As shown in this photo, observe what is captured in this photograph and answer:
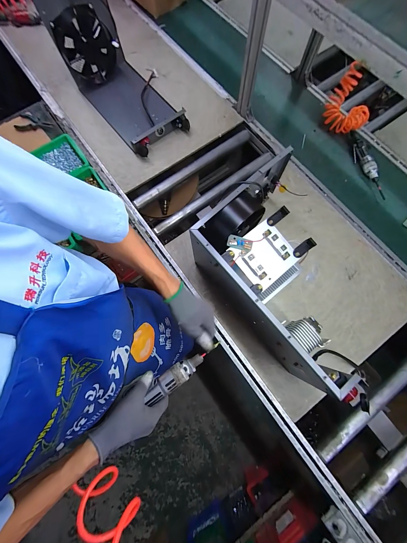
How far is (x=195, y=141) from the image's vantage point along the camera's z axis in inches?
35.43

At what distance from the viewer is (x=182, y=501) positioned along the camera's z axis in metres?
1.190

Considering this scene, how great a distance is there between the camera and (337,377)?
1.521ft

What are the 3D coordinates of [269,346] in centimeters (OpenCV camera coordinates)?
(21.2, 24.1, 68.8)

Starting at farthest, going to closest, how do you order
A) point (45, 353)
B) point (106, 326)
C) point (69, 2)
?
point (69, 2)
point (106, 326)
point (45, 353)

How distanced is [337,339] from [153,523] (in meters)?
1.415

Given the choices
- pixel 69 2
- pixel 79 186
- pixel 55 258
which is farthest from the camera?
pixel 69 2

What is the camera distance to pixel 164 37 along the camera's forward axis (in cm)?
105.2

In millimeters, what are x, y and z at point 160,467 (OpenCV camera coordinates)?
(-247, 1120, 1231)

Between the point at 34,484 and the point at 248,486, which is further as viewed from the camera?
the point at 248,486

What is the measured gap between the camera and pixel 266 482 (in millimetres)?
1083

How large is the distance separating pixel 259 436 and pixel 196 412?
0.371 m

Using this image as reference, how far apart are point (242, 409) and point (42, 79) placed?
1973mm

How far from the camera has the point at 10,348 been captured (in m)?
0.176

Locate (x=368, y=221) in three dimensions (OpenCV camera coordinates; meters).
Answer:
(0.609, -0.183, 0.794)

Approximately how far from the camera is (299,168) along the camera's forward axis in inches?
33.46

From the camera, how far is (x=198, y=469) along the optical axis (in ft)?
4.029

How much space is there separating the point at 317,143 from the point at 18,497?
1257 mm

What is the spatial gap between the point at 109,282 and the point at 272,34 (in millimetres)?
1522

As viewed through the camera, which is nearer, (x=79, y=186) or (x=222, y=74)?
(x=79, y=186)

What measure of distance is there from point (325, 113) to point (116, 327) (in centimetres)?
108.6

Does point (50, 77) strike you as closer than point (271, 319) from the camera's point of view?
No

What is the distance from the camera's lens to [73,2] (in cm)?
76.7
